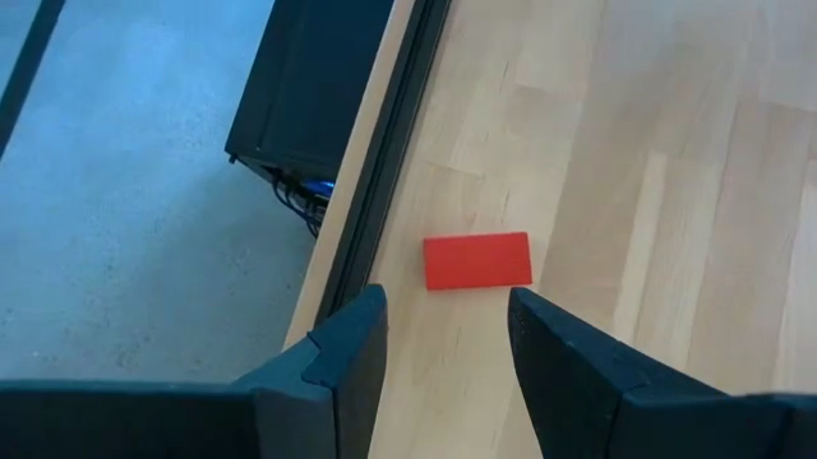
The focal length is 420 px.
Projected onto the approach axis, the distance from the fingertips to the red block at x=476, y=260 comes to 12 centimetres.
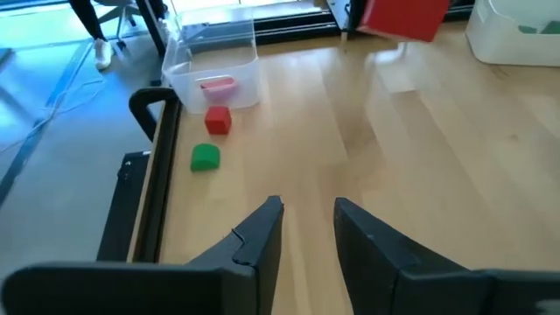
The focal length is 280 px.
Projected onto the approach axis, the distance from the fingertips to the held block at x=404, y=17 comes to 4 centimetres.
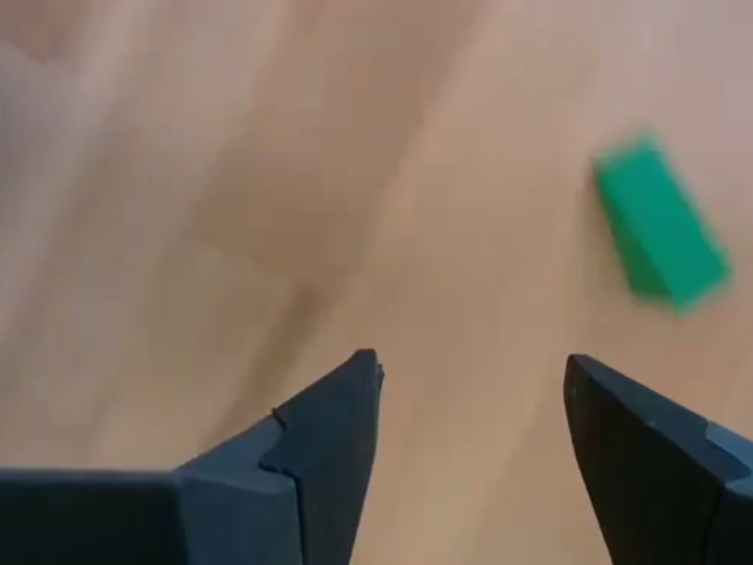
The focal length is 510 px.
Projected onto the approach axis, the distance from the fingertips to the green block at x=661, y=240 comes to 9 centimetres.
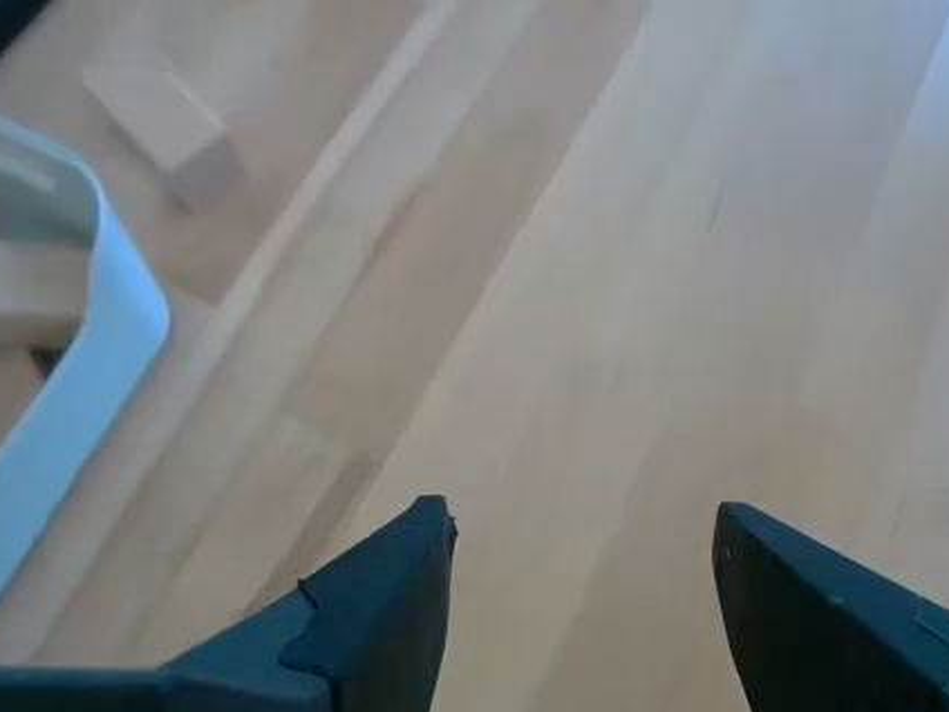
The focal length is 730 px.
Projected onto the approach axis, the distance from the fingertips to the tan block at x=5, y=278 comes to 15 centimetres.
